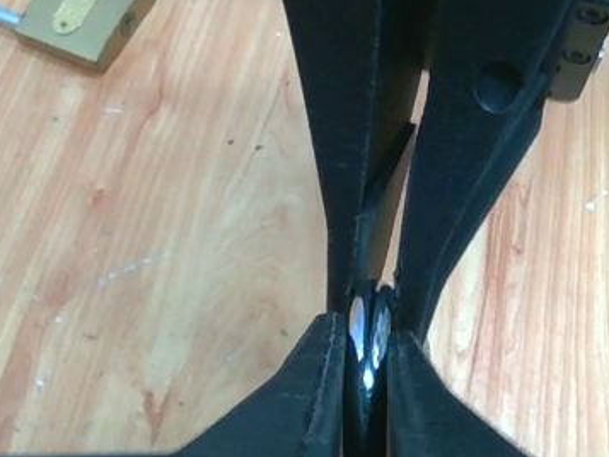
**Question:** Depth reading at the surface at column 261, row 104?
**Answer:** About 39.0cm.

**Question:** Range to the surface at column 120, row 406?
**Answer:** About 32.3cm.

**Question:** Say the depth of the surface at column 207, row 12.
**Answer:** About 41.7cm.

**Question:** Depth estimate for the surface at column 212, row 116, please.
**Answer:** About 38.7cm.

**Question:** Give me the depth of the surface at column 159, row 109.
**Answer:** About 39.0cm.

**Question:** Is the surface at column 50, row 26 out past 30cm from the camera? Return a boolean.
**Answer:** True

**Question:** If you stretched a string from the surface at column 212, row 116 straight to the surface at column 31, row 72, how long would it be?
**Answer:** About 10.0cm.

**Question:** In this picture, how far from the camera is the surface at column 31, row 72?
**Answer:** About 40.1cm.

